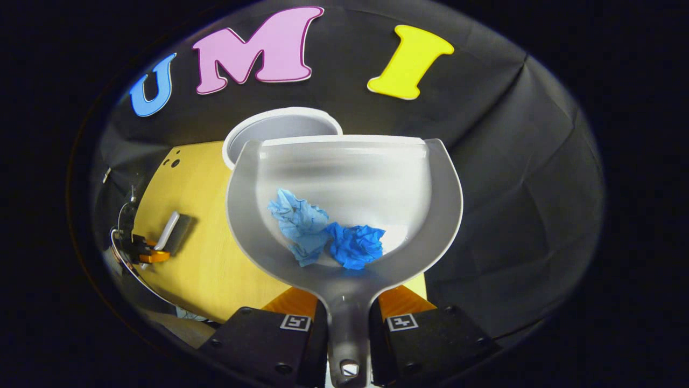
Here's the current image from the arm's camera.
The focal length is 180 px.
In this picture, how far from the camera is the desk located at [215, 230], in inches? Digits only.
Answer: 15.3
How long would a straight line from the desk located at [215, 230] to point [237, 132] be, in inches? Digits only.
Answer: 12.7
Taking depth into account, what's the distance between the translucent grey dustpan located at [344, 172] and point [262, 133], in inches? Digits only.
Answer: 11.2
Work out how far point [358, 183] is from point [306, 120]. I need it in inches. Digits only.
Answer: 10.5
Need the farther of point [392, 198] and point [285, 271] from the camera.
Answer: point [392, 198]
